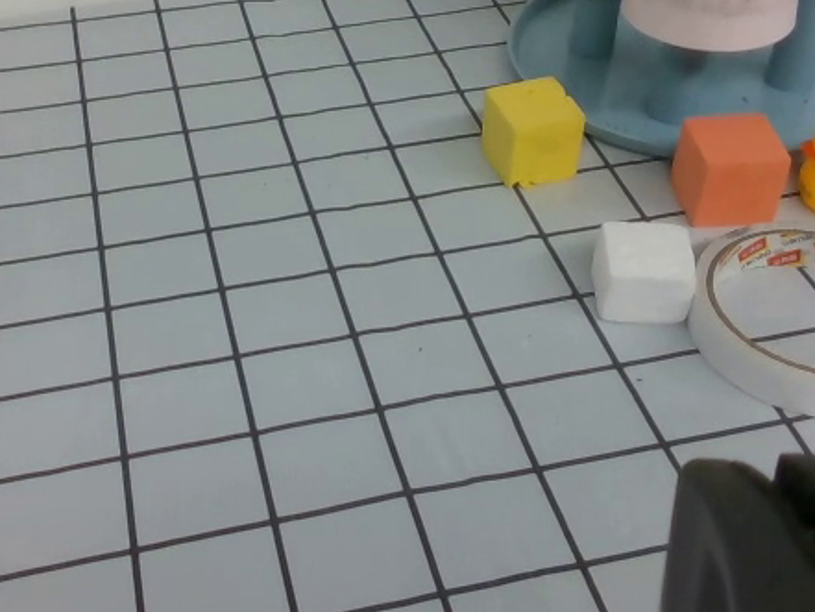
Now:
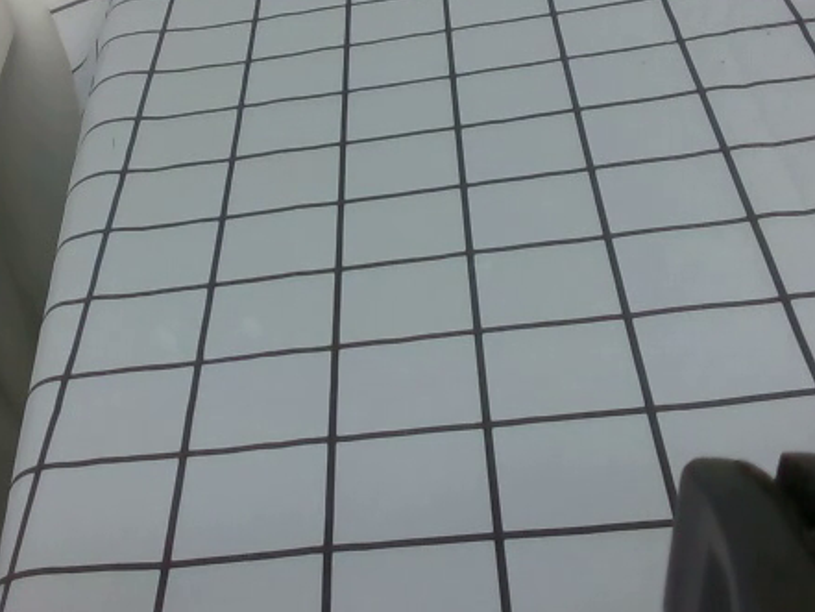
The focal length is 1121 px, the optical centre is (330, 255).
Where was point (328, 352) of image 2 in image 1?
out of view
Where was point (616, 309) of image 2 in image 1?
[245, 427]
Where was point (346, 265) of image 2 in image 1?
out of view
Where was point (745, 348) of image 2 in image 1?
[349, 458]
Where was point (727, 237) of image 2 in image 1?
[335, 353]
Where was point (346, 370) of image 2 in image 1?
[0, 507]
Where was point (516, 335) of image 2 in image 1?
[160, 458]
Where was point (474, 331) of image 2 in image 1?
[121, 458]
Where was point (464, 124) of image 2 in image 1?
[107, 245]
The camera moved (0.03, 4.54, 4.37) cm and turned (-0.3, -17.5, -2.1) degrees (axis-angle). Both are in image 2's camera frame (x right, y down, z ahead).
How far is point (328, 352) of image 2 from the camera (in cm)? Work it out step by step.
Same point in image 1: out of view, so can't triangulate
Depth by eye ≈ 37.1 cm
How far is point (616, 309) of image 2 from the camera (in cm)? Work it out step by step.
Same point in image 1: (245, 427)
Lens distortion: small
With the camera's turn undone = (245, 427) rotated by (0.3, 17.5, 2.1) degrees = (586, 428)
Disparity in y = 428 − 309 = 119 px
Pixels from centre = 428 − 255 = 173 px
Depth = (focal length × move down − pixels from centre × move ahead) / disparity = (1121 × 4.54 − 173 × 4.37) / 119 = (5089.34 − 756.01) / 119 = 4333.33 / 119 = 36.4 cm
